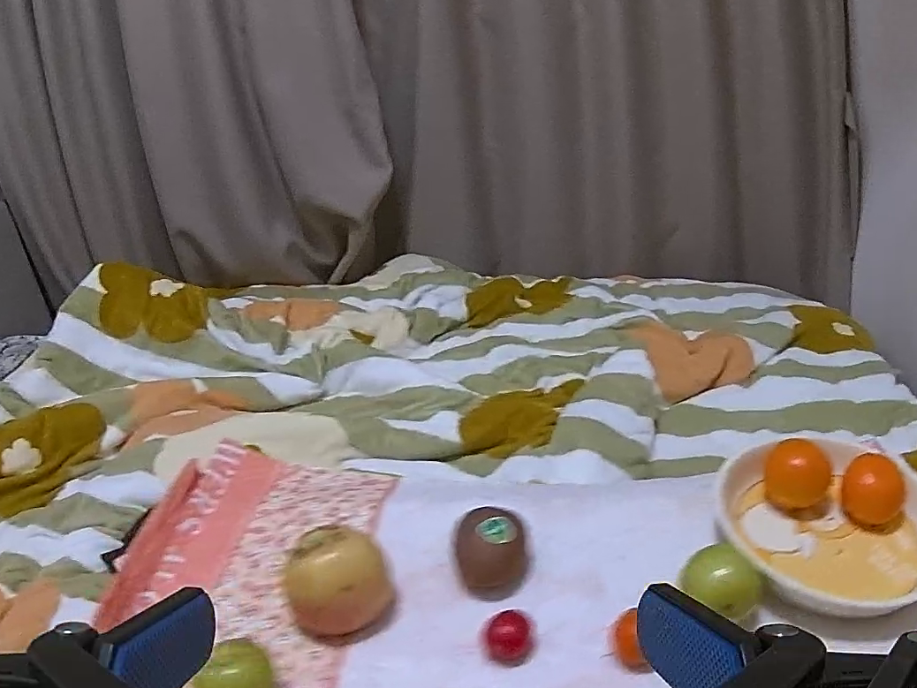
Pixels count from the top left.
- In standard image pixel coordinates, would the check x(the small red fruit at (507, 636)) < x(the small green apple at (238, 682)) pass?
- no
- Would shifting the small green apple at (238, 682) to the right, in the camera's view, reduce its clearance from the brown kiwi?
- yes
- Suppose the arm on whichever side of the frame is closer handles the large green apple at (722, 578). Is that the right-side arm?
- yes
- Exchanging the brown kiwi with the yellow apple at (337, 578), does the yellow apple at (337, 578) travel toward the image's right or left side?
- right
- If a person described the yellow apple at (337, 578) as being to the left of the small red fruit at (507, 636) here, did they get it right?
- yes
- Which should you avoid if you want the larger object, the small red fruit at (507, 636) or the yellow apple at (337, 578)?
- the small red fruit
